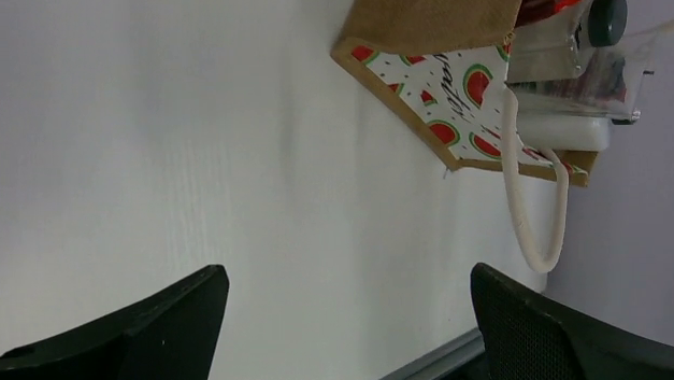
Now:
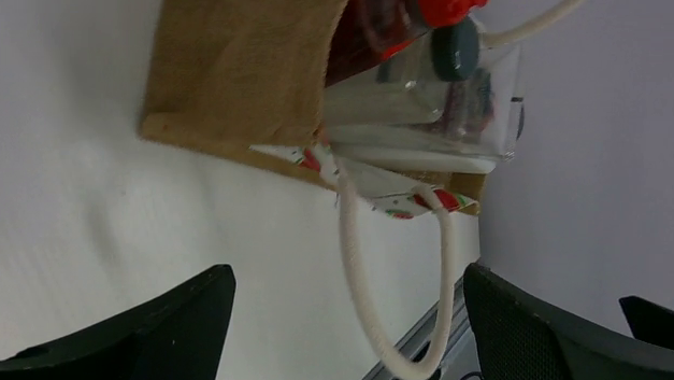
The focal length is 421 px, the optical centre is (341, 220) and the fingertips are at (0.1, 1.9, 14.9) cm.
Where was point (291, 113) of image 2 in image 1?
[486, 26]
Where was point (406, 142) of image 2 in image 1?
[539, 106]
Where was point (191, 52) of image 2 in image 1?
[389, 0]
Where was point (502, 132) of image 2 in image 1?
[632, 98]
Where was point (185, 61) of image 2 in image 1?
[381, 7]
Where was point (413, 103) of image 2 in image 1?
[566, 55]
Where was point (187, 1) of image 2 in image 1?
out of view
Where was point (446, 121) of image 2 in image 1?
[581, 86]
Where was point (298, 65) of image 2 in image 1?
out of view
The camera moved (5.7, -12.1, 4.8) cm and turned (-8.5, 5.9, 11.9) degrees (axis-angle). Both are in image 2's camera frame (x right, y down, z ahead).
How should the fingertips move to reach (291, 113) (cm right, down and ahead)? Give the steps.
In image 1: (486, 26)
Lens distortion: small
Without the rotation = (486, 26) rotated by (8.5, -5.9, -11.9) degrees = (398, -73)
Disparity in y = -73 − 113 = -186 px
Pixels from centre = -73 − 220 = -293 px
Depth = (focal length × move down − pixels from centre × move ahead) / disparity = (421 × (-12.1) − (-293) × 4.8) / (-186) = (-5094.1 − (-1406.4)) / (-186) = -3687.7 / (-186) = 19.8 cm
Right of the camera = (x − centre x) × depth / focal length = (291 − 341) × 19.8 / 421 = -2.4 cm
Down from the camera = (y − centre y) × depth / focal length = (113 − 220) × 19.8 / 421 = -5.0 cm
Offset = (right, down, depth) − fingertips = (-2.4, -5.0, 19.8) − (0.1, 1.9, 14.9) = (-2.5, -6.9, 4.9) cm
Between the fingers? no
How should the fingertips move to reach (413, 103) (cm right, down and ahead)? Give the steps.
In image 1: (566, 55)
Lens distortion: small
Without the rotation = (566, 55) rotated by (8.5, -5.9, -11.9) degrees = (483, -53)
Disparity in y = -53 − 103 = -156 px
Pixels from centre = -53 − 220 = -273 px
Depth = (focal length × move down − pixels from centre × move ahead) / disparity = (421 × (-12.1) − (-273) × 4.8) / (-156) = (-5094.1 − (-1310.4)) / (-156) = -3783.7 / (-156) = 24.3 cm
Right of the camera = (x − centre x) × depth / focal length = (413 − 341) × 24.3 / 421 = 4.2 cm
Down from the camera = (y − centre y) × depth / focal length = (103 − 220) × 24.3 / 421 = -6.8 cm
Offset = (right, down, depth) − fingertips = (4.2, -6.8, 24.3) − (0.1, 1.9, 14.9) = (4.1, -8.7, 9.4) cm
Between the fingers? no
